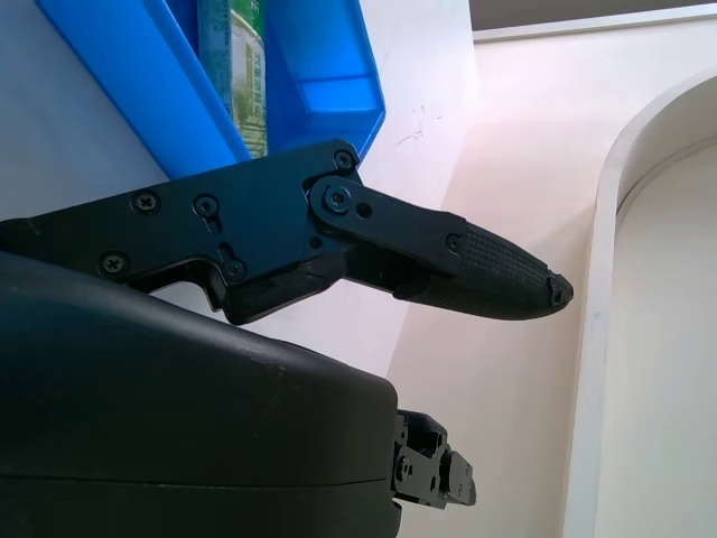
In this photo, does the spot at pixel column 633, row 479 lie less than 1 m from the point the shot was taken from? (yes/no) Yes
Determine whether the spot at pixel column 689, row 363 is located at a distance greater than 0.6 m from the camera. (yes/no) Yes
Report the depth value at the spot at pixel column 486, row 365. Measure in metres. 0.94 m
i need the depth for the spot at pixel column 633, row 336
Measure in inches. 34 in
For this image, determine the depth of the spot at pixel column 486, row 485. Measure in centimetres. 84 cm
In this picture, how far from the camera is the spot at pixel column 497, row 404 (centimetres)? 90 cm
